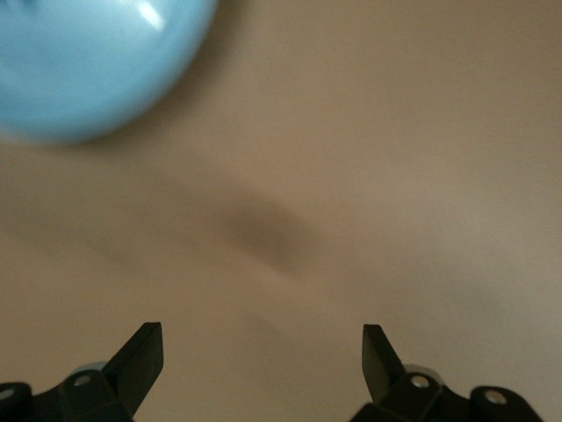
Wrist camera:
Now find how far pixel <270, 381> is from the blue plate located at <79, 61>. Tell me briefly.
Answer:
It comes to 22.6 cm.
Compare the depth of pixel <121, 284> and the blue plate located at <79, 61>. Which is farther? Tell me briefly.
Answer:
Probably pixel <121, 284>.
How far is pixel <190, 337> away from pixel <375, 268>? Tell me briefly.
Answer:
Straight line: 12.8 cm.
